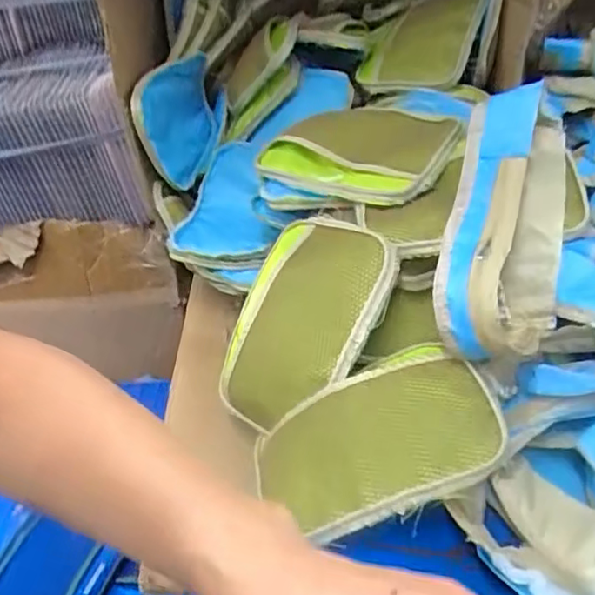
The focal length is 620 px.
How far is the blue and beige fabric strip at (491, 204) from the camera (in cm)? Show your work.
Edge pixels: (512, 89), (487, 358)
Physical size ≈ 21.7 cm
Size in the image = √((512 - 487)² + (358 - 89)²) = 270 px
Distance = focal length · physical size / size in the image = 620 · 21.7 / 270 = 49.8 cm
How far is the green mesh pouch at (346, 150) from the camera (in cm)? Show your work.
Edge pixels: (272, 141), (443, 169)
Physical size ≈ 17.4 cm
Size in the image = √((443 - 272)² + (169 - 141)²) = 173 px
Distance = focal length · physical size / size in the image = 620 · 17.4 / 173 = 62.4 cm
